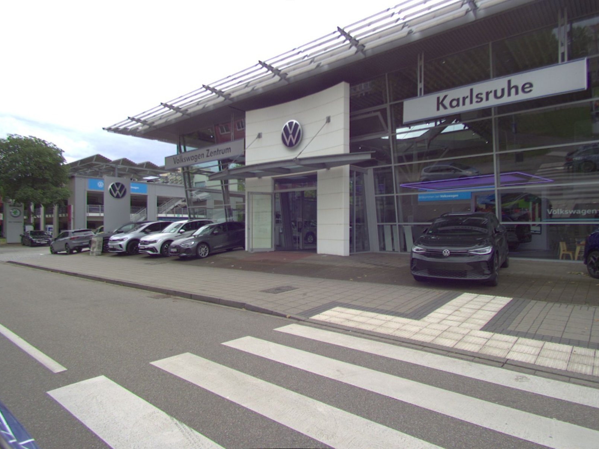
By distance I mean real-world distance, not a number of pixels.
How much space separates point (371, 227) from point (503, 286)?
23.1 ft

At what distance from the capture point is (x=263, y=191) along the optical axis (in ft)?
53.0

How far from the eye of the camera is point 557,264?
1104cm

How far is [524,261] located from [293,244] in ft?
32.6

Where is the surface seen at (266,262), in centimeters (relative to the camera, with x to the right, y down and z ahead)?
(-120, 137, 1363)

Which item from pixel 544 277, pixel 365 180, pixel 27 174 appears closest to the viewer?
pixel 544 277

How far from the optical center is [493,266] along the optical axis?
8065 millimetres

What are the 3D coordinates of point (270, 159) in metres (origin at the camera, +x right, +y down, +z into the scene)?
(-1.25, -2.72, 15.99)

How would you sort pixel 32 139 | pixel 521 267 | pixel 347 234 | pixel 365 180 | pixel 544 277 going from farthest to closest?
pixel 32 139 → pixel 365 180 → pixel 347 234 → pixel 521 267 → pixel 544 277

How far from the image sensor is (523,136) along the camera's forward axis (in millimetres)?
23513

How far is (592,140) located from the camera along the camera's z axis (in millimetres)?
10332

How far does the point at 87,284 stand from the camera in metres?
11.3

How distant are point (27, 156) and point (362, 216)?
35.1 metres

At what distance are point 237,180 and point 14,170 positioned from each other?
1250 inches

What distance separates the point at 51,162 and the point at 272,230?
32.3 metres

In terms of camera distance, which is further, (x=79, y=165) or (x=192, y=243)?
(x=79, y=165)

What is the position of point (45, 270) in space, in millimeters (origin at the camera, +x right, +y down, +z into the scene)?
(-10273, 1801, 14951)

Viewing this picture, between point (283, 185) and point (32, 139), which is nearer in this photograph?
point (283, 185)

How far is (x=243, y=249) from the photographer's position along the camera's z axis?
17719 millimetres

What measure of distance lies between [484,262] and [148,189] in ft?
152

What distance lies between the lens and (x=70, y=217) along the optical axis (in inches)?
1625

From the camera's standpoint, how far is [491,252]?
8.12m

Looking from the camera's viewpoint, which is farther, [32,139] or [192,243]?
[32,139]
